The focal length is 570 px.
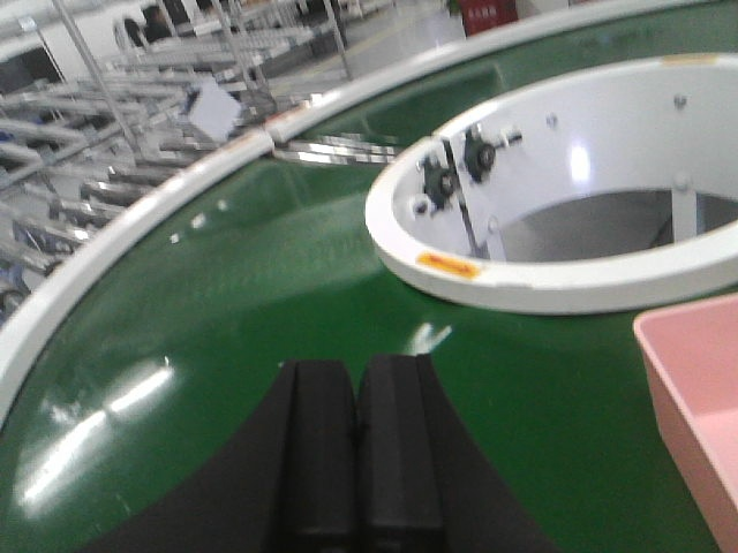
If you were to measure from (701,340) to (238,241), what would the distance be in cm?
71.7

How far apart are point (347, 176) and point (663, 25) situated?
798mm

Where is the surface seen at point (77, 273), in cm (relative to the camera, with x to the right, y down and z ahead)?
(-47.3, 3.9, 96.5)

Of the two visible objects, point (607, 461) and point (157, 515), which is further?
point (607, 461)

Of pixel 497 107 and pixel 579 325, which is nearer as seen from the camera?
pixel 579 325

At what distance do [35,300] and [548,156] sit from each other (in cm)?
92.2

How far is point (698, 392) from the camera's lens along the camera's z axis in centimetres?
40.2

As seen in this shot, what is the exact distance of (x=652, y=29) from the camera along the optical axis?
1.265 metres

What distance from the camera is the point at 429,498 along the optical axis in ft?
0.270

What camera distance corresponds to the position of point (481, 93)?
4.096 feet

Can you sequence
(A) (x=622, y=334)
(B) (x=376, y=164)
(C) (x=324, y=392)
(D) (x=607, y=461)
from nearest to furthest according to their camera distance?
1. (C) (x=324, y=392)
2. (D) (x=607, y=461)
3. (A) (x=622, y=334)
4. (B) (x=376, y=164)

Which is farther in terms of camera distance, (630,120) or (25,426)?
(630,120)

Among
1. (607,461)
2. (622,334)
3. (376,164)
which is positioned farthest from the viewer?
(376,164)

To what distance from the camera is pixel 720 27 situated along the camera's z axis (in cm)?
114.7

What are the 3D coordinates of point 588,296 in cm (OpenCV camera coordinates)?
(21.5, 4.3, 53.4)

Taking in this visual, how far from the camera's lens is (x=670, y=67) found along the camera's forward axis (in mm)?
929

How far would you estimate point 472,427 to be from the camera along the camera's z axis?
483 millimetres

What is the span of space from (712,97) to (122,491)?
97.1 centimetres

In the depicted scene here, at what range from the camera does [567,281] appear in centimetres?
54.0

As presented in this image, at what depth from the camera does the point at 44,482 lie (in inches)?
23.39

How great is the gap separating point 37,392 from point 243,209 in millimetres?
467

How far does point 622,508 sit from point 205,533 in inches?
15.64

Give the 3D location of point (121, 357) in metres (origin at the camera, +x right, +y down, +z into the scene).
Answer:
(-0.309, 0.141, 0.747)
